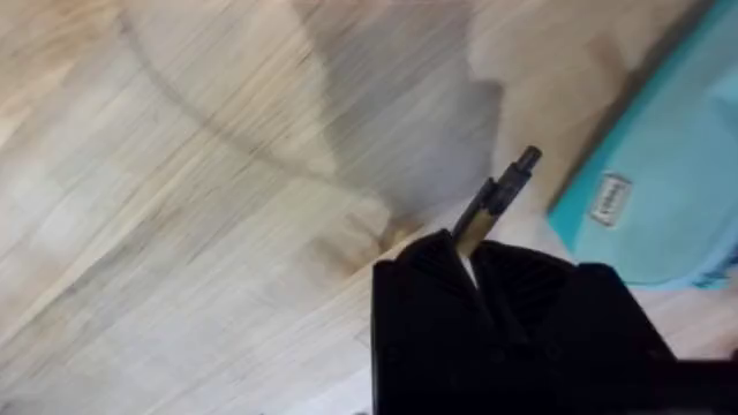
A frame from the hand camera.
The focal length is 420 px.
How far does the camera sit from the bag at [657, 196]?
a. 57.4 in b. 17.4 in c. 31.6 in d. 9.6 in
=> d.
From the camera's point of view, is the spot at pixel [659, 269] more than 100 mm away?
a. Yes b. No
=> a.
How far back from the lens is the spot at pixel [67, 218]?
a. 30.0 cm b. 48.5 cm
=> a.
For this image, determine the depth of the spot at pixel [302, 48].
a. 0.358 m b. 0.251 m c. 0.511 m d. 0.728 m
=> b.
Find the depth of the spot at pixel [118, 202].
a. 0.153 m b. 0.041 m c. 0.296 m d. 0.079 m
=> c.
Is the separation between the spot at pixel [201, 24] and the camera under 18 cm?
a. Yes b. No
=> b.
